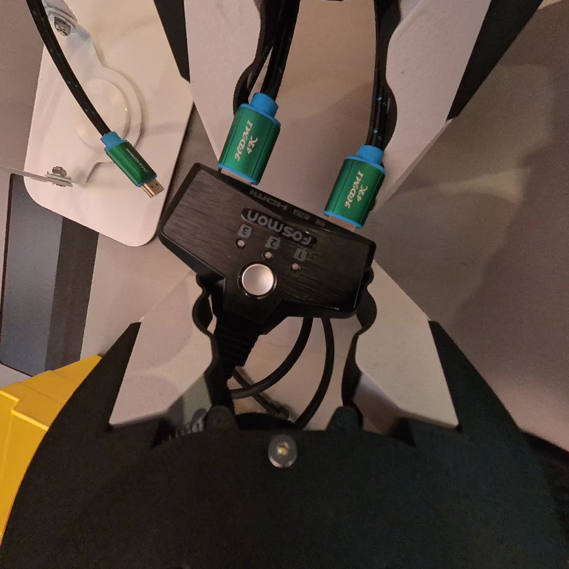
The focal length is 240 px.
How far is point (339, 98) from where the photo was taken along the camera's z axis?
215mm

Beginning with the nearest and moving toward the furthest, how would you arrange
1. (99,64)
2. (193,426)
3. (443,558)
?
(443,558)
(193,426)
(99,64)

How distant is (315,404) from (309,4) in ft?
1.111

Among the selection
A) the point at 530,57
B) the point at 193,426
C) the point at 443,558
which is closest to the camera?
the point at 443,558

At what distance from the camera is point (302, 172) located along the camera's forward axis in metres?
0.230

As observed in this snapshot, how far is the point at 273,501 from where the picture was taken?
4.3 centimetres

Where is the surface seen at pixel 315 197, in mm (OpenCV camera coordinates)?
(30, -85, 232)

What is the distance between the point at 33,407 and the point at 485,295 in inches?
16.43

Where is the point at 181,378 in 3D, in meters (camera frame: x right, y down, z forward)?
(-0.029, 0.027, 0.068)

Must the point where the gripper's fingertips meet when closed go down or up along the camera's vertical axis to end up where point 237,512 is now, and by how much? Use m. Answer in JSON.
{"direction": "down", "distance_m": 0.055}

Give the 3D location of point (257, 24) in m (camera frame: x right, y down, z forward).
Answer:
(-0.009, -0.084, 0.077)

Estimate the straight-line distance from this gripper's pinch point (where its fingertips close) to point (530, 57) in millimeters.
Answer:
259

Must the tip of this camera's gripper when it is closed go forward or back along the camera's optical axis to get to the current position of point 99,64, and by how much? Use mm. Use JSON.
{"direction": "forward", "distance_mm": 80}

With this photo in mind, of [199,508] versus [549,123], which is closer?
[199,508]

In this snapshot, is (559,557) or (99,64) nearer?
(559,557)

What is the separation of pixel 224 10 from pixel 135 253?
0.821 feet

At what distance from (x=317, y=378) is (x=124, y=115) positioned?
33.3cm

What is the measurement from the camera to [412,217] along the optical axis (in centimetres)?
22.3

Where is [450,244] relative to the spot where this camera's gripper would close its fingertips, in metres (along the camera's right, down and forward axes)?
(0.154, -0.022, 0.070)

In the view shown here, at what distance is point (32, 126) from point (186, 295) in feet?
1.075

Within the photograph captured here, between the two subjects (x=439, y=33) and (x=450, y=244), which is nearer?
(x=439, y=33)

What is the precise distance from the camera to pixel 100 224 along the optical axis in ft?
0.868

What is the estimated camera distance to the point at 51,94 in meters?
0.247

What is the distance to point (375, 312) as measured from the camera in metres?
0.093

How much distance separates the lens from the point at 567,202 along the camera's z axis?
0.666 feet

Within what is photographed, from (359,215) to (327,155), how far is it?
147 millimetres

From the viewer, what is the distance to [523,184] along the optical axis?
0.206 meters
